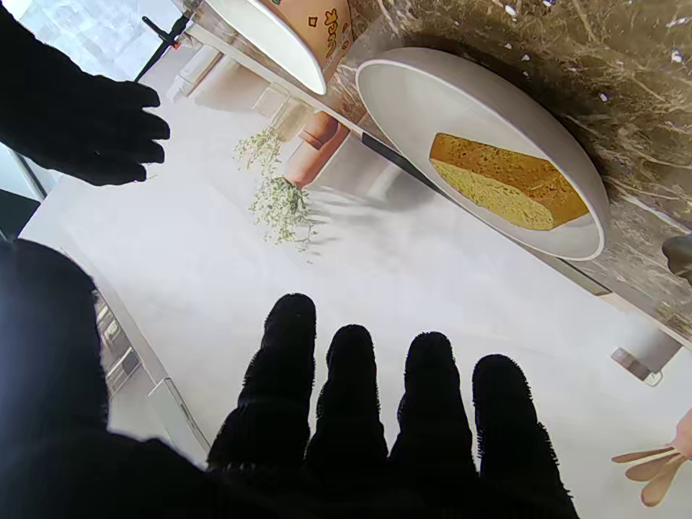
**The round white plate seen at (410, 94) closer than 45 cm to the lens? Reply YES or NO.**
YES

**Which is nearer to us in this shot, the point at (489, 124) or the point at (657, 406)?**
Pretty sure it's the point at (489, 124).

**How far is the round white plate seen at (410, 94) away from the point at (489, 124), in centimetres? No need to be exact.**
Roughly 7 cm.

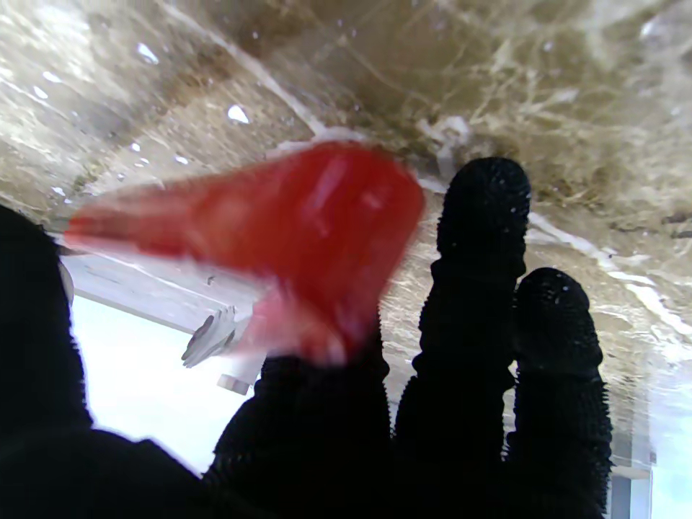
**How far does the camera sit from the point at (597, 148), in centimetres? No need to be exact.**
Somewhere near 9 cm.

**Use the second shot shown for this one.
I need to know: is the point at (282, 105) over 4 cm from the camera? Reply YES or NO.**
YES

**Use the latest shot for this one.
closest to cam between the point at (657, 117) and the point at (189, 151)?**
The closer one is the point at (657, 117).

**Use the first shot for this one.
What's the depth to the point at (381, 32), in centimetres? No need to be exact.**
It's about 33 cm away.

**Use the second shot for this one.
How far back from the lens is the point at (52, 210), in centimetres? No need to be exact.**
Roughly 22 cm from the viewpoint.

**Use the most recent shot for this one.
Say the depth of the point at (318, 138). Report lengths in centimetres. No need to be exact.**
It's about 11 cm away.

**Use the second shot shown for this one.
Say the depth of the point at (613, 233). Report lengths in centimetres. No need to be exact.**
The point at (613, 233) sits about 11 cm away.

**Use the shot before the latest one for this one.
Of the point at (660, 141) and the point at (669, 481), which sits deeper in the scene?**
The point at (669, 481).

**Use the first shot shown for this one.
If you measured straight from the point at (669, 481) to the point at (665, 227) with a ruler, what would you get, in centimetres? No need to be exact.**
I'd say 40 cm.

